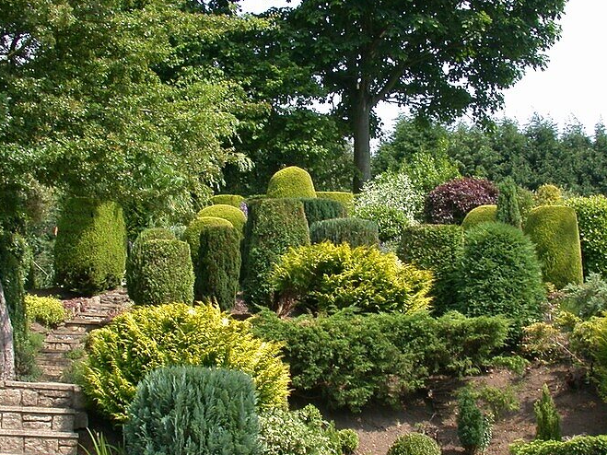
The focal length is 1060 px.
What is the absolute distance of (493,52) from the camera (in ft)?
106

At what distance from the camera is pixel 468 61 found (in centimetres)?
3280

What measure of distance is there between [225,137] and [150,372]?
9.94 meters

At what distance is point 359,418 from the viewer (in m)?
15.4

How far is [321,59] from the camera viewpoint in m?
29.5

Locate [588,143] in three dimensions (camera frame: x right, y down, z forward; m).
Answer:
(10.95, -3.24, 40.69)

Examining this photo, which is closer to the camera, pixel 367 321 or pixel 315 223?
pixel 367 321

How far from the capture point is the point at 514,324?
16.8 meters

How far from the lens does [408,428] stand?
15.3 m

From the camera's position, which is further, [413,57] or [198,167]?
[413,57]

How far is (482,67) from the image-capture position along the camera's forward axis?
1299 inches

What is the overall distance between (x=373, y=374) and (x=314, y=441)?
343 centimetres

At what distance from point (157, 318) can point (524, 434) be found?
18.5 feet

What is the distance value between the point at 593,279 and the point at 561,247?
5.31 feet

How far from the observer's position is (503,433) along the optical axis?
1516 centimetres

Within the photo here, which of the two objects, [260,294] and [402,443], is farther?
[260,294]

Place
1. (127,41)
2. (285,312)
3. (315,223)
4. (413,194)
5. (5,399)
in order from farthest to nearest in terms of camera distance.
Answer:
1. (413,194)
2. (315,223)
3. (285,312)
4. (127,41)
5. (5,399)

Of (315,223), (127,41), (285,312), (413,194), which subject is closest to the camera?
(127,41)

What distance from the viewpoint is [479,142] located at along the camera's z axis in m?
40.7

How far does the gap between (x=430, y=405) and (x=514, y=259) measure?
3.06 meters

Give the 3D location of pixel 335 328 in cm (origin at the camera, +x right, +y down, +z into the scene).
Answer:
(45, 142, 1492)

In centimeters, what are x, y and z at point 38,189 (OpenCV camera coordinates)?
(-371, -53, 1505)

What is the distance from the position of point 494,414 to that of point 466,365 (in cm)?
88
